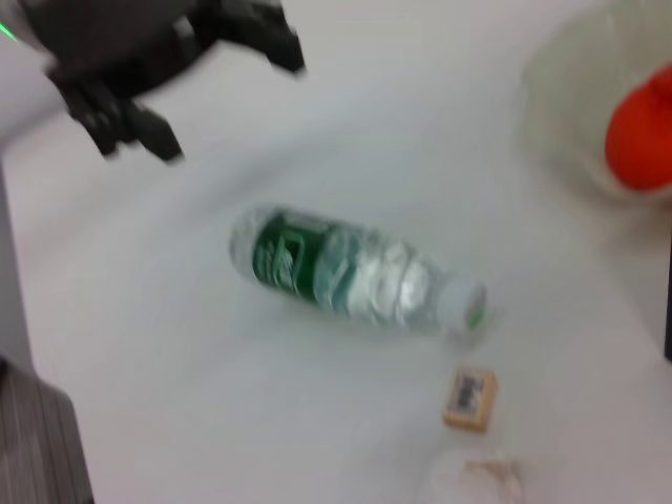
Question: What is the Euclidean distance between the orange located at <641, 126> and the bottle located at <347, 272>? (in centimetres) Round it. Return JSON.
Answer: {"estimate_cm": 19}

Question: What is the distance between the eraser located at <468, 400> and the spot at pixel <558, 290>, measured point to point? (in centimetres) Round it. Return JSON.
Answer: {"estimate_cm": 9}

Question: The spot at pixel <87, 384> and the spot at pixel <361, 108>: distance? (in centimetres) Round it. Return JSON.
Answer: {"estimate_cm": 33}

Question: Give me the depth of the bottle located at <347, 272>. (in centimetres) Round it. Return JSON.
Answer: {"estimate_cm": 38}

